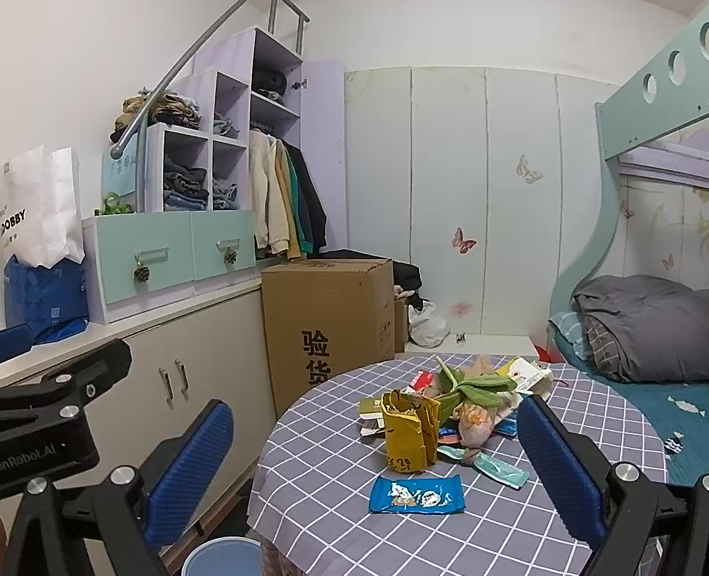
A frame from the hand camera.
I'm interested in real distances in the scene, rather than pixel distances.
Can you measure pixel (118, 302) to pixel (272, 452)? Roughly is fine.
72 cm.
Measured from the camera, is pixel (227, 257) farther than pixel (118, 302)? Answer yes or no.
Yes.
How far away does pixel (498, 99) sit from the point where this was shot? Roughly is fine.
156 cm.
how far between pixel (122, 316) and pixel (227, 257)
Roughly is fine.
50 cm.
Which is the far one, pixel (447, 100) or pixel (618, 331)?
Pixel (447, 100).
